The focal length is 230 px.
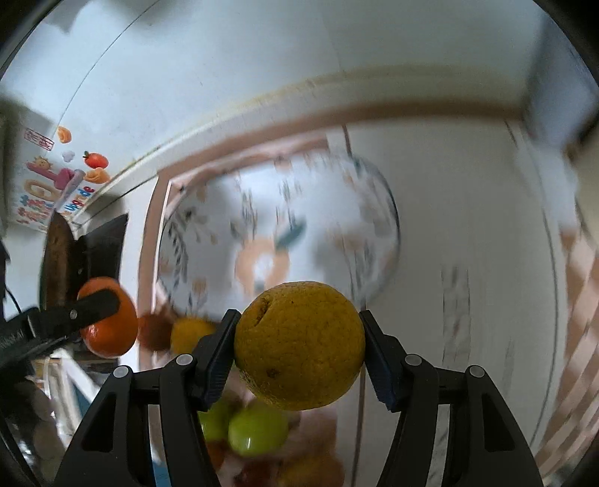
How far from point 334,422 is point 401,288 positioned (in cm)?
14.6

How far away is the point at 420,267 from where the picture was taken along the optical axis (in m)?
0.186

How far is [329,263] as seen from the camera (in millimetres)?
207

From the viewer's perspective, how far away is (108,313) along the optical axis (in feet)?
0.360

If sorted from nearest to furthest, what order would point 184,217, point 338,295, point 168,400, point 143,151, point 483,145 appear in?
point 168,400, point 338,295, point 483,145, point 184,217, point 143,151

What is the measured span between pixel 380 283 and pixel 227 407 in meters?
0.201

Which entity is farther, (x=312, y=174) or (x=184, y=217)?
(x=184, y=217)

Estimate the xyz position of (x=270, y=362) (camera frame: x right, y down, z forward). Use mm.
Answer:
(-11, 39, 78)

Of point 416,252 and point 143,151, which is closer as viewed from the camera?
point 416,252

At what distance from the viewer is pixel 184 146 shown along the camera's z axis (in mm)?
294

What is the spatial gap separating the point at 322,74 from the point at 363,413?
35.6cm

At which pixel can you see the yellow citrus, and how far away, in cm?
[299, 344], 7.9 cm

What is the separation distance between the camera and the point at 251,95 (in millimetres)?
232

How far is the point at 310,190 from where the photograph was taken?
0.226 metres

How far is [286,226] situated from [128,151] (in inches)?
12.63

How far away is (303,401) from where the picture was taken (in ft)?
0.257

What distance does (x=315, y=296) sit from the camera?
3.62 inches

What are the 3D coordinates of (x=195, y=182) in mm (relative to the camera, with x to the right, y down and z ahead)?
(-151, -105, 302)
